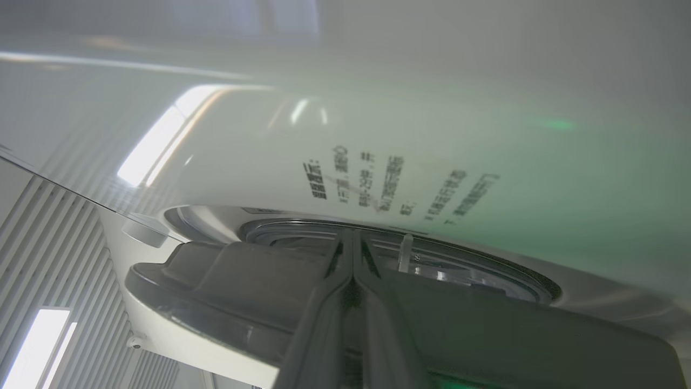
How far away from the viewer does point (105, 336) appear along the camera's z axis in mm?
2416

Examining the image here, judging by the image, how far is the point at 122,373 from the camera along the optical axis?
2657 millimetres
